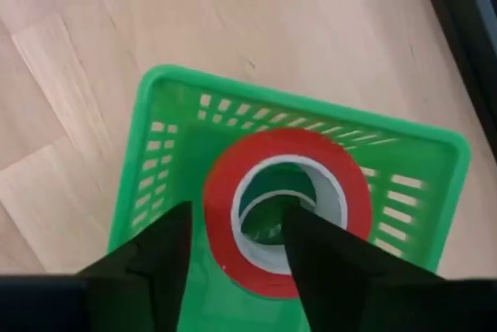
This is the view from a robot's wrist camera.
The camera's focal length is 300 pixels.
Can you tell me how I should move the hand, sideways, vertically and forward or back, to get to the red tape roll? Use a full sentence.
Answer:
Seen from the gripper's frame, the fingertips reach the red tape roll by moving 0.017 m to the right, 0.029 m up and 0.004 m back.
